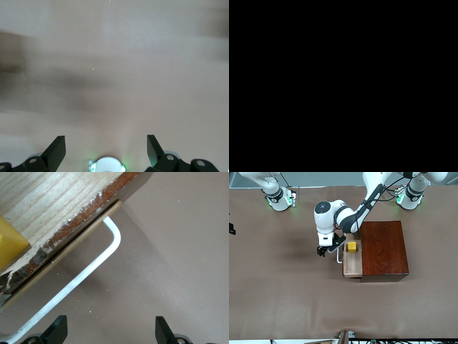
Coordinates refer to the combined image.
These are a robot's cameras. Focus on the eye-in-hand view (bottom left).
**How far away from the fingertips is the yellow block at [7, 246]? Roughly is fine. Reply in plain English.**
Roughly 130mm.

